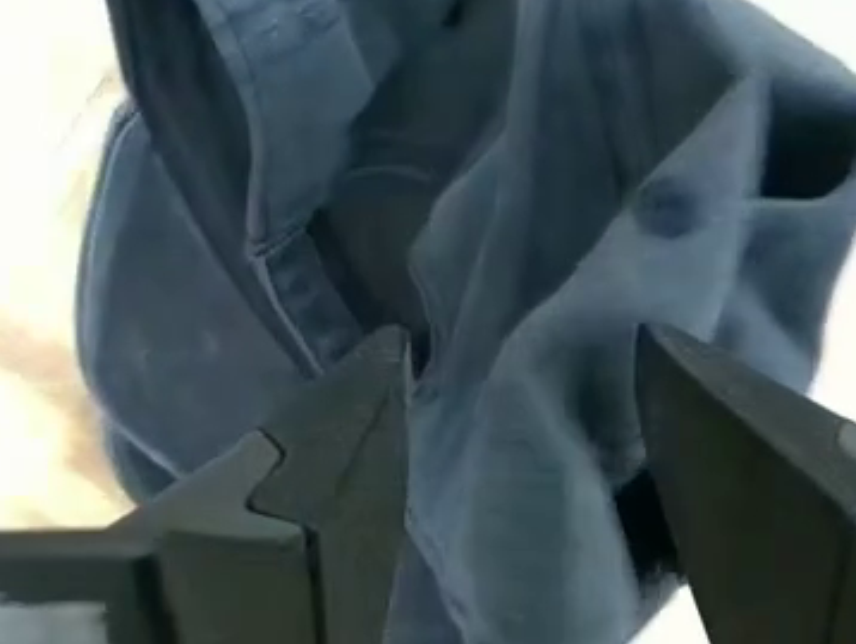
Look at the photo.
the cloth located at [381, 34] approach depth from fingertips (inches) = 3.1
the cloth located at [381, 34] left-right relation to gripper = left
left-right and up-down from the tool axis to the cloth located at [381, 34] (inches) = 1.1 left, 1.4 up
